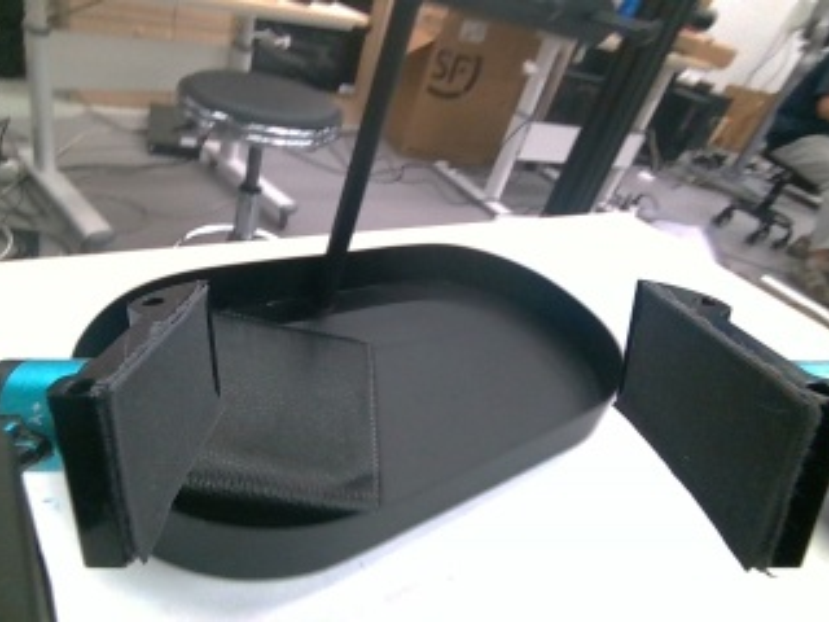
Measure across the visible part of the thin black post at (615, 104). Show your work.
True size ≈ 9.3 cm
Opposite edges: (600, 97), (637, 115)
Size in the image = √((637 − 600)² + (115 − 97)²) = 41 px
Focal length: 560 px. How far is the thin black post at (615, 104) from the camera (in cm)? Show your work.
Depth = focal length × true size / size in the image = 560 × 9.3 / 41 = 127.0 cm
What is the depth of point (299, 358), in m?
0.280
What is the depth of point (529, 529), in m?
0.242
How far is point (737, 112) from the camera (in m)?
3.757
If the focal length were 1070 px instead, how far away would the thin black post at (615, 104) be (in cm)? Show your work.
Depth = focal length × true size / size in the image = 1070 × 9.3 / 41 = 242.7 cm
